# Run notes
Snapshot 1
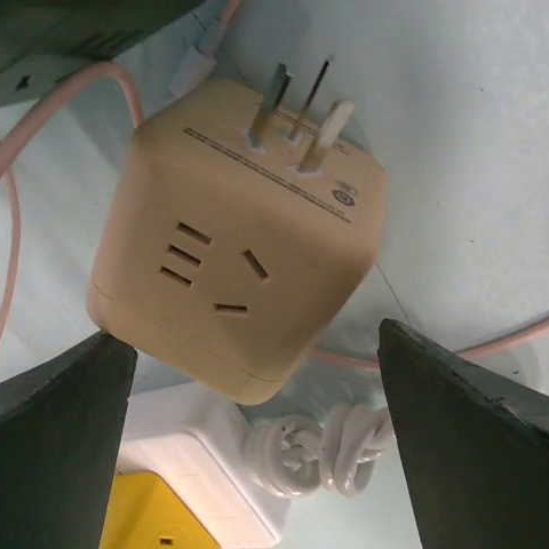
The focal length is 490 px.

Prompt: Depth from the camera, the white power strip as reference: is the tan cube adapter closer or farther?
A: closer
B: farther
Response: A

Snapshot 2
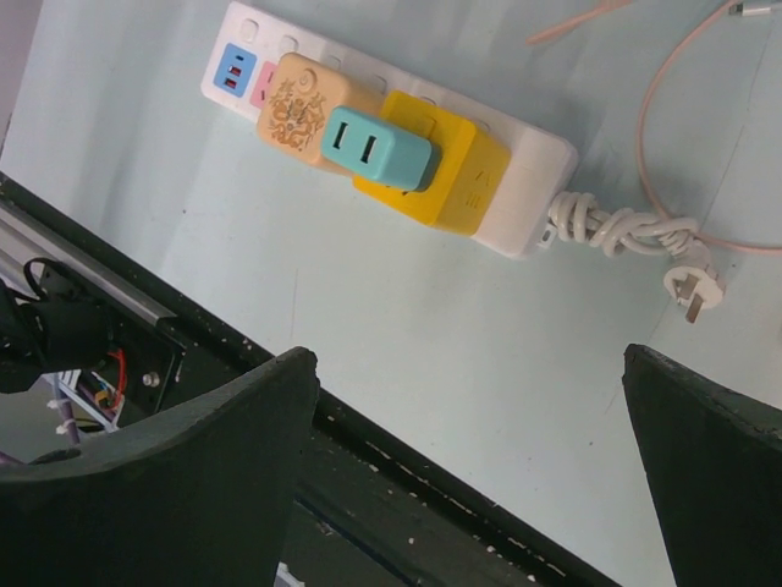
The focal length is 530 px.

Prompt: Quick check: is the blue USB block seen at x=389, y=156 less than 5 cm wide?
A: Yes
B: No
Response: A

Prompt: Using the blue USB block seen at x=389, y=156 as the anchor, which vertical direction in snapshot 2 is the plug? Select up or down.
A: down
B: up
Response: A

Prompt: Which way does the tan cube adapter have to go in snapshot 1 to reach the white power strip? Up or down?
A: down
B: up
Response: A

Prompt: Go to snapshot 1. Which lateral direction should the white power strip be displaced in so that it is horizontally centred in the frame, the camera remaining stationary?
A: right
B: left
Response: A

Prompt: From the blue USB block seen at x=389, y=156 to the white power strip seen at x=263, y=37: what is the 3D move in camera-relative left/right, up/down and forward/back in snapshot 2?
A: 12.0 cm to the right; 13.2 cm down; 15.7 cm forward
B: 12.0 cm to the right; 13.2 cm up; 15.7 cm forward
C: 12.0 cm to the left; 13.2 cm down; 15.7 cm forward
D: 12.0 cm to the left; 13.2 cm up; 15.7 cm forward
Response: D

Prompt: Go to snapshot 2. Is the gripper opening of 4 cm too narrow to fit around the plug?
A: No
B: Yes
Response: A

